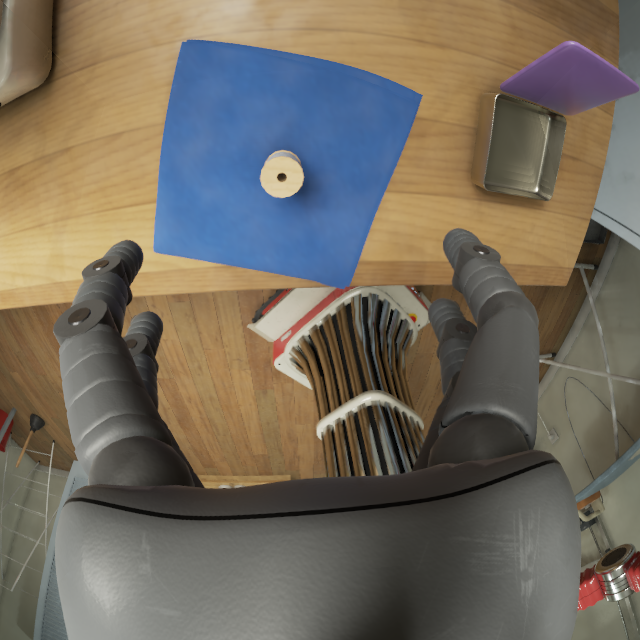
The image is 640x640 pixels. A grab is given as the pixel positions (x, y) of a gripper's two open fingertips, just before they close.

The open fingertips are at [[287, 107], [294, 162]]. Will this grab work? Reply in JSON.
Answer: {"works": false, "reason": "finger_hits_object"}

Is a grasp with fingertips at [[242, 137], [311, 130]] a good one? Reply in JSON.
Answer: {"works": false, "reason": "slips"}

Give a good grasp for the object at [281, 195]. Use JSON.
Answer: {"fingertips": [[249, 168], [314, 173]]}

